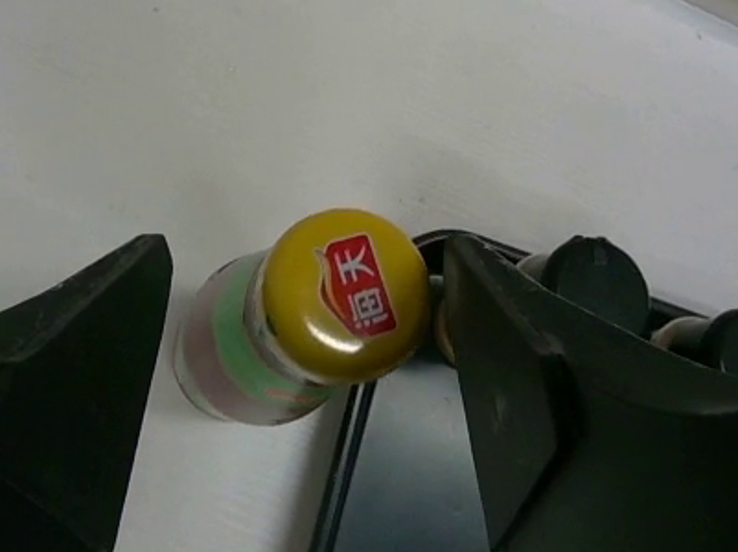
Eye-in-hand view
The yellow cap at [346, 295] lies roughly 2.0 centimeters from the fingertips.
